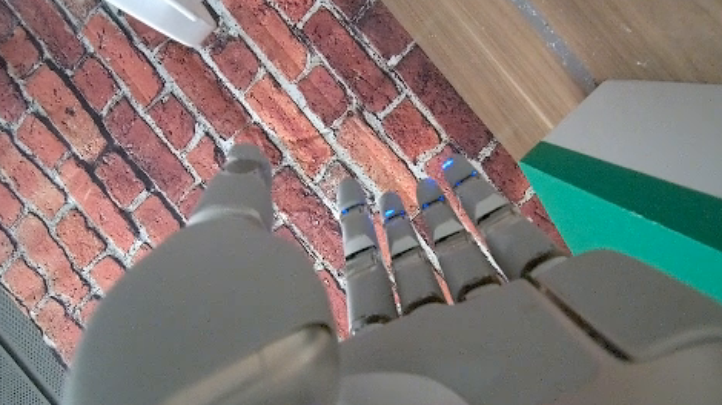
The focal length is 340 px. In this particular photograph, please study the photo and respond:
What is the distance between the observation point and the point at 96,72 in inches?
25.29

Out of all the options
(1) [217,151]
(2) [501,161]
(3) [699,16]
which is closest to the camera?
(3) [699,16]

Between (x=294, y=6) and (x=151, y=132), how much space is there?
319mm

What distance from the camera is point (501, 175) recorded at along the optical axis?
54.5 centimetres

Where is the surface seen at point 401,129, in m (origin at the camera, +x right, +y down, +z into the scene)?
(0.068, -0.108, 0.559)

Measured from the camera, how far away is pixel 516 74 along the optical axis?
35.3cm

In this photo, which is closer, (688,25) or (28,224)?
(688,25)

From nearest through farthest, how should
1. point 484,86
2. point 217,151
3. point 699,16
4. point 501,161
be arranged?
point 699,16 < point 484,86 < point 501,161 < point 217,151

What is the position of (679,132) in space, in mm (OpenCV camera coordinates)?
(169, -34, 176)

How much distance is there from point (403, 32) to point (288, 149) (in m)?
0.256

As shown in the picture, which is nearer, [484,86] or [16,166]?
[484,86]

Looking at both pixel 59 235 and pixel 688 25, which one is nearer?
pixel 688 25

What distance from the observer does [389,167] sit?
1.850 feet

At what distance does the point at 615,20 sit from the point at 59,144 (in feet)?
2.716

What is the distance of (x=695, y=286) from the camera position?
155mm

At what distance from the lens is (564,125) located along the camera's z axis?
24.6 cm

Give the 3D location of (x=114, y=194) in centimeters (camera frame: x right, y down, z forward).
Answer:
(-44.2, -1.2, 63.4)

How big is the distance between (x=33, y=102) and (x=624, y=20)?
879mm

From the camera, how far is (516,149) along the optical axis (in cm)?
50.1

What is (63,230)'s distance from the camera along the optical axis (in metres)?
0.653

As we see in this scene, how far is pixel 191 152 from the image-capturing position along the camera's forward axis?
2.010 ft

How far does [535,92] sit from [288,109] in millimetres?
389

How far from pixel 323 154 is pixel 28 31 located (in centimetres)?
59.4
